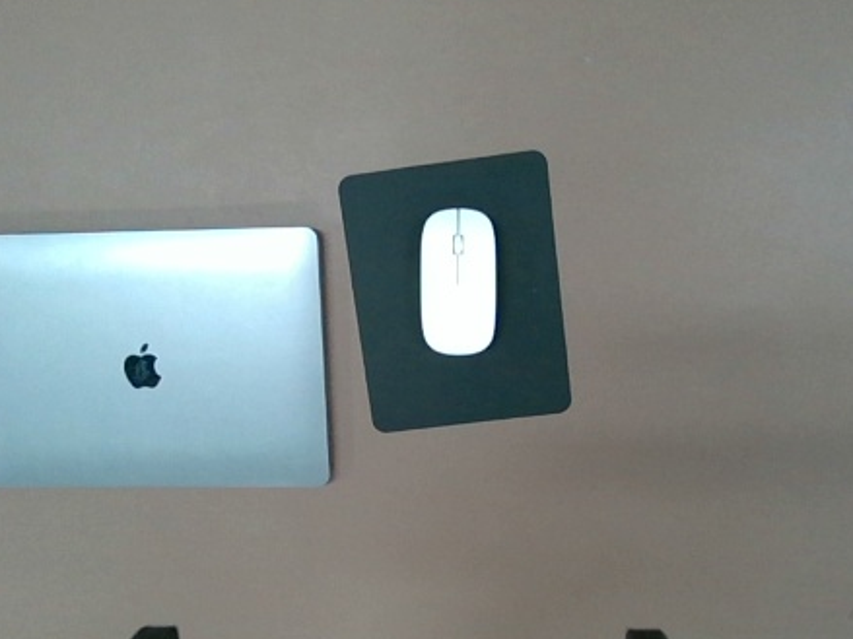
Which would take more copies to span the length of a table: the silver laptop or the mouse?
the mouse
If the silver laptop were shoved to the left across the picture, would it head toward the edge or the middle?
the edge
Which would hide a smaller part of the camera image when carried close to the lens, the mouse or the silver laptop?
the mouse
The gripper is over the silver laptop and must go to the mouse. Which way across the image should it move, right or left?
right
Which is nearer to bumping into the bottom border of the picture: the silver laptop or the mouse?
the silver laptop
